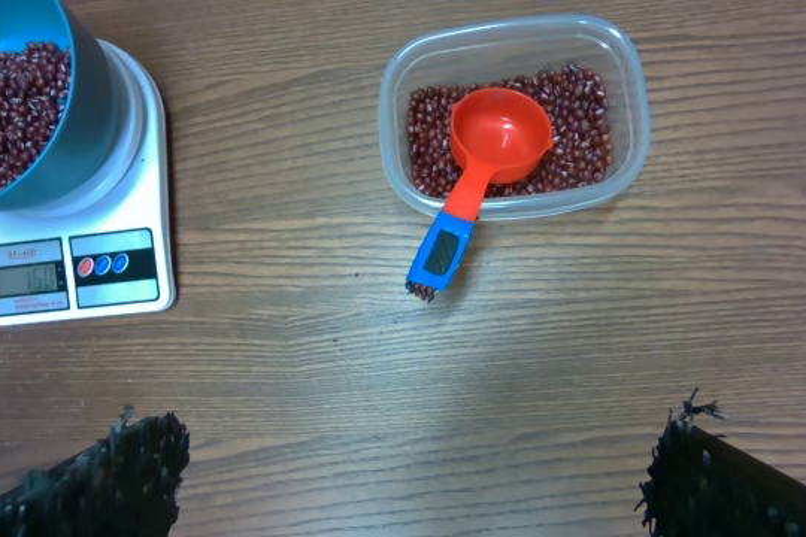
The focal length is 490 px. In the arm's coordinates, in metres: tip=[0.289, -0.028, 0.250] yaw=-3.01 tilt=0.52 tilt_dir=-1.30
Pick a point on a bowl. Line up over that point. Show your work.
Bowl: pixel (12, 103)
Spot straight below the gripper: (452, 344)
Offset right in the picture ≈ -0.318 m
Offset up in the picture ≈ 0.169 m
Picture right, in the arm's axes = (cos(yaw), sin(yaw)) = (cos(-3.01), sin(-3.01)) = (-0.991, -0.131)
Picture up, in the arm's axes = (-sin(yaw), cos(yaw)) = (0.131, -0.991)
Move = offset right * picture right + offset up * picture up = -0.318 * (-0.991, -0.131) + 0.169 * (0.131, -0.991) = (0.337, -0.126) m
New position = tip + move = (0.289, -0.028) + (0.337, -0.126) = (0.626, -0.154) m
Length of the move = sqrt(0.337^2 + (-0.126)^2) = 0.360 m
Lined up before moving (within 0.02 m)? 0.360 >= 0.02, so no
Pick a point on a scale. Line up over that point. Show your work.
Scale: pixel (79, 261)
Spot straight below the gripper: (452, 344)
Offset right in the picture ≈ -0.285 m
Offset up in the picture ≈ 0.058 m
Picture right, in the arm's axes = (cos(yaw), sin(yaw)) = (cos(-3.01), sin(-3.01)) = (-0.991, -0.131)
Picture up, in the arm's axes = (-sin(yaw), cos(yaw)) = (0.131, -0.991)
Move = offset right * picture right + offset up * picture up = -0.285 * (-0.991, -0.131) + 0.058 * (0.131, -0.991) = (0.290, -0.020) m
New position = tip + move = (0.289, -0.028) + (0.290, -0.020) = (0.579, -0.048) m
Length of the move = sqrt(0.290^2 + (-0.020)^2) = 0.291 m
Lined up before moving (within 0.02 m)? 0.291 >= 0.02, so no
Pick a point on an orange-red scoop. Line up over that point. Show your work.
Orange-red scoop: pixel (499, 134)
Spot straight below the gripper: (452, 344)
Offset right in the picture ≈ 0.031 m
Offset up in the picture ≈ 0.145 m
Picture right, in the arm's axes = (cos(yaw), sin(yaw)) = (cos(-3.01), sin(-3.01)) = (-0.991, -0.131)
Picture up, in the arm's axes = (-sin(yaw), cos(yaw)) = (0.131, -0.991)
Move = offset right * picture right + offset up * picture up = 0.031 * (-0.991, -0.131) + 0.145 * (0.131, -0.991) = (-0.012, -0.148) m
New position = tip + move = (0.289, -0.028) + (-0.012, -0.148) = (0.277, -0.176) m
Length of the move = sqrt((-0.012)^2 + (-0.148)^2) = 0.148 m
Lined up before moving (within 0.02 m)? 0.148 >= 0.02, so no
